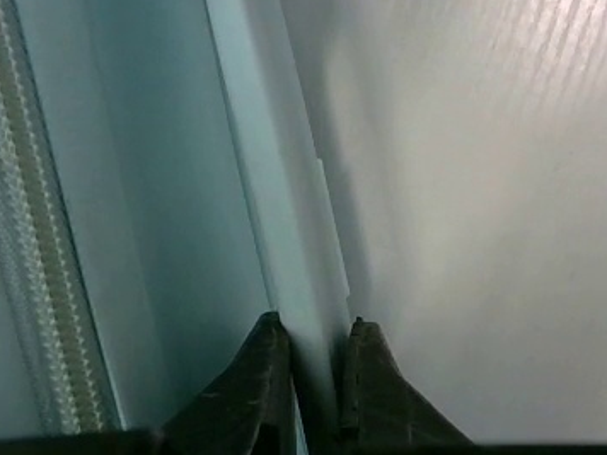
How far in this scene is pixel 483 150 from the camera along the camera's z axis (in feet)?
0.624

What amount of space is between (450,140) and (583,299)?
0.060 m

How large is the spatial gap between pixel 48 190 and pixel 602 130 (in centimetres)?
14.1

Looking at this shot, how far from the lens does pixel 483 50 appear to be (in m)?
0.185

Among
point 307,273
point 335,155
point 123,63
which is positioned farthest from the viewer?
point 335,155

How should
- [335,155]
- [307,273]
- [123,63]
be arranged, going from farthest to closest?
[335,155] > [123,63] > [307,273]

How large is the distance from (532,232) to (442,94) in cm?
4.8

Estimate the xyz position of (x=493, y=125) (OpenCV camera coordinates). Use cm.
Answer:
(5.4, -2.9, 18.8)

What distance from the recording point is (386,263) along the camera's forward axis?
0.682 feet

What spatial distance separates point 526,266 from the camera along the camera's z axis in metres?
0.191

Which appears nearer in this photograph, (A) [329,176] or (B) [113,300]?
(B) [113,300]

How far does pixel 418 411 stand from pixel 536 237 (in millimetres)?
113

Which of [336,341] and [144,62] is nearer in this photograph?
[336,341]

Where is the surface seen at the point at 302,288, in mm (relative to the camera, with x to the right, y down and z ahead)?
(0, 12, 133)

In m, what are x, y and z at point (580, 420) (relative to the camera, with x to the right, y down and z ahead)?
(0.084, 0.058, 0.193)

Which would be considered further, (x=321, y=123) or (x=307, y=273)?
(x=321, y=123)

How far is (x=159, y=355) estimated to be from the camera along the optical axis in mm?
169

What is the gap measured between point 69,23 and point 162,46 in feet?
0.072

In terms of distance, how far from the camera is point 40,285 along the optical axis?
15.1cm

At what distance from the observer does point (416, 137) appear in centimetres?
19.7

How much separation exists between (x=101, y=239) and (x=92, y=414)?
4.0 centimetres

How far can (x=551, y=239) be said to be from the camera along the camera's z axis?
187mm

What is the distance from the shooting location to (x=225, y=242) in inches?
7.20
